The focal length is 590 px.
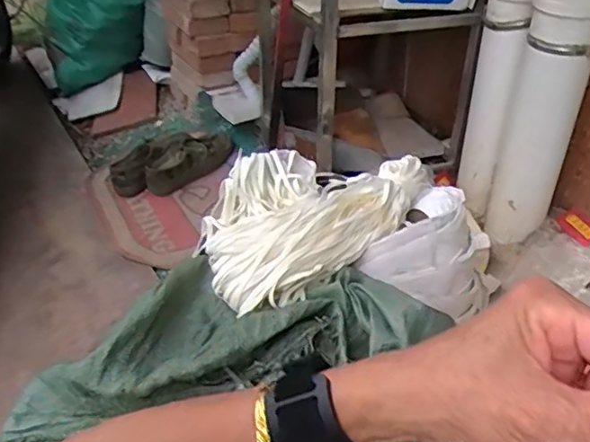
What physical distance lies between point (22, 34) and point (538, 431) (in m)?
2.461

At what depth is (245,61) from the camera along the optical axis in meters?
1.479

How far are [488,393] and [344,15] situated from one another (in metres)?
0.954

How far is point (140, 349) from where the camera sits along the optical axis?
718 mm

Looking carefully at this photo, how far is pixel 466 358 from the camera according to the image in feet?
0.848

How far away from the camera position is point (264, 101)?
59.94 inches

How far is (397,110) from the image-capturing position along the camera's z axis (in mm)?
1441

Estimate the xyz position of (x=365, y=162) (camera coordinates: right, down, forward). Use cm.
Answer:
(14.7, -12.2, 121.6)

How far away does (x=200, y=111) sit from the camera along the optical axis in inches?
63.81

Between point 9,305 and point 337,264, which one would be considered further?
point 9,305

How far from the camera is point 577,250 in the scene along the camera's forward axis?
3.439ft

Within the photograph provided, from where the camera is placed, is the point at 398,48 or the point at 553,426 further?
the point at 398,48

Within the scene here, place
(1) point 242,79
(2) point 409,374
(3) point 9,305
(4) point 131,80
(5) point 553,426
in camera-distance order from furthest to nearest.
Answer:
(4) point 131,80 > (1) point 242,79 > (3) point 9,305 > (2) point 409,374 > (5) point 553,426

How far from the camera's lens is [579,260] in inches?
40.61

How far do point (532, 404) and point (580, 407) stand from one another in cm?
1.8

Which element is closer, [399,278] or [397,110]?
[399,278]

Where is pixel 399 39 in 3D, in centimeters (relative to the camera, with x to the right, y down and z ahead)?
(25.7, -44.4, 143.2)

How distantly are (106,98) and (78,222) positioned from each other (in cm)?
70.7

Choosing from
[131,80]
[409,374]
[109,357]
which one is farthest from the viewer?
[131,80]

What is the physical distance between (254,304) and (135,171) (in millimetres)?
727

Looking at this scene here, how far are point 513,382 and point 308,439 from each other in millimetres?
102

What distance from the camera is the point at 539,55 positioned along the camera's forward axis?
0.942 meters

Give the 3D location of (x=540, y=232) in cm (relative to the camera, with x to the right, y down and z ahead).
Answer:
(46.9, 2.1, 111.1)
